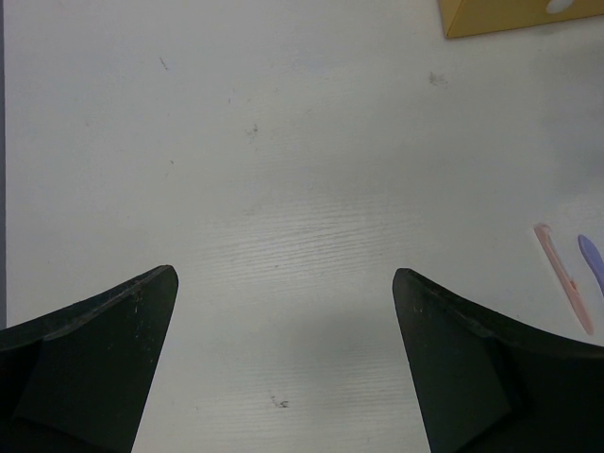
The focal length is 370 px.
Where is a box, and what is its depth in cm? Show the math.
Position in the image: (510, 17)
Edge pixels: (442, 19), (576, 19)
Span in the image = 576 - 442 = 134 px
Real span ≈ 13.5 cm
Distance = focal length · real span / span in the image = 370 · 13.5 / 134 = 37.3 cm
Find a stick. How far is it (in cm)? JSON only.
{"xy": [563, 277], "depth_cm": 33.6}
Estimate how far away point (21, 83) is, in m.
0.42
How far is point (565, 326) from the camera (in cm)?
33.1
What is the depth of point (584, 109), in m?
0.35
